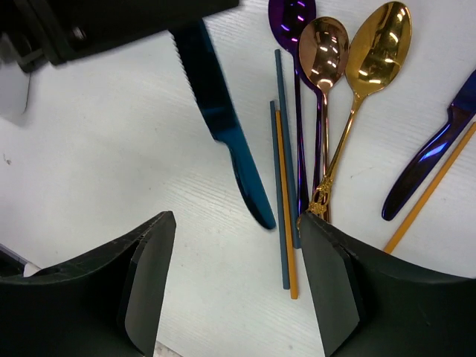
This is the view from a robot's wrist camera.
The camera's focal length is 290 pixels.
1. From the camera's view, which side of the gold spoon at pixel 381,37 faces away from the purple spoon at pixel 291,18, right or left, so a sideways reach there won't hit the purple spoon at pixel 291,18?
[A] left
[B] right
[B] right
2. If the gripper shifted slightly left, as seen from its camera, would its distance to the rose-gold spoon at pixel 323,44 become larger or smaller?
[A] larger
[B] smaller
[A] larger
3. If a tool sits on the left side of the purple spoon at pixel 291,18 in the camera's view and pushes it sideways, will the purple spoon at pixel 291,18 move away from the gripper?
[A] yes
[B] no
[A] yes
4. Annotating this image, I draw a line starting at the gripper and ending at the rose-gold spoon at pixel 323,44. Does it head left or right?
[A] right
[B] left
[A] right
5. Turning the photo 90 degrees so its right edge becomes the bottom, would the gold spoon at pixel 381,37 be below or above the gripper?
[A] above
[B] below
[B] below
